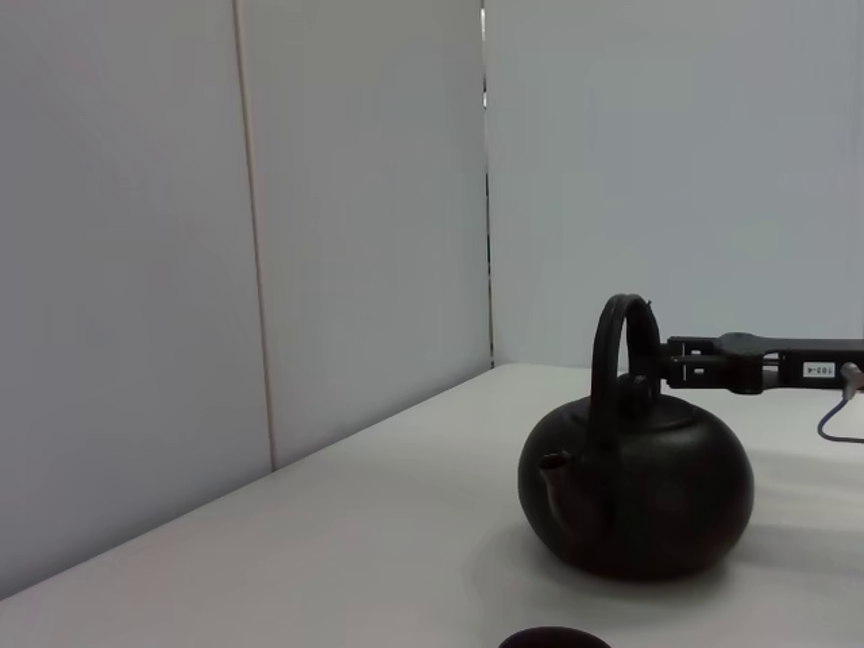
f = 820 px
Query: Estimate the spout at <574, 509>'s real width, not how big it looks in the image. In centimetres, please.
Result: Close to 2.0 centimetres.
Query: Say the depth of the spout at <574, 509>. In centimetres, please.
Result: It's about 42.8 centimetres away.
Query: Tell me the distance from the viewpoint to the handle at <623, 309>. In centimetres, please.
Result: That's 46.5 centimetres.
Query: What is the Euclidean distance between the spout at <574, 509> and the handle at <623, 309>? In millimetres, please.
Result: Straight line: 116 millimetres.
